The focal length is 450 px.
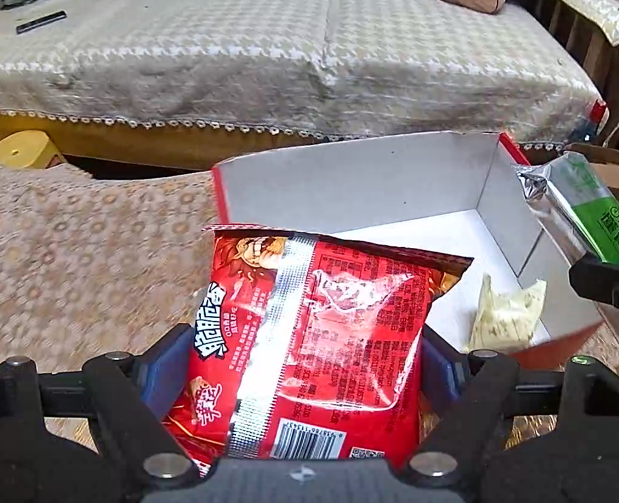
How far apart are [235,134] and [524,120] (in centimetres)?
67.5

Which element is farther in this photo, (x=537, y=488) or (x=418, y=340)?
(x=418, y=340)

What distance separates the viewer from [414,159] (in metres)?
0.412

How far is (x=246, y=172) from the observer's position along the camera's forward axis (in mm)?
375

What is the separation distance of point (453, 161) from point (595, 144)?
766 mm

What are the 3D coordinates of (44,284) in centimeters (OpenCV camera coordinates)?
(-27.0, 3.8, 40.8)

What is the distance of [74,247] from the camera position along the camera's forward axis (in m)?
0.440

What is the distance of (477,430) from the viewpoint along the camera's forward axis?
73 mm

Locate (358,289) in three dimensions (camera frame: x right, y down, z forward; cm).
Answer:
(1.5, 1.2, 13.7)

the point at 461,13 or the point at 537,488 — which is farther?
the point at 461,13

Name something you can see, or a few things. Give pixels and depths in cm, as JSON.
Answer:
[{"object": "red snack bag", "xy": [312, 353], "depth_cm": 13.0}, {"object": "tablecloth", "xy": [21, 256], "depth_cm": 42.9}, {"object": "red box", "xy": [367, 195], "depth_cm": 43.0}]

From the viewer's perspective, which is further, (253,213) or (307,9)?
(307,9)

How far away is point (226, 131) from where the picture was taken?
3.309ft

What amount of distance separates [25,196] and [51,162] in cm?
66.2

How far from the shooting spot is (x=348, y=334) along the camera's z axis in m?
0.132

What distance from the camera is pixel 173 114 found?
979mm

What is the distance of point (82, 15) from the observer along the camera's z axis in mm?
1063

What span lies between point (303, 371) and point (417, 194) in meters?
0.347
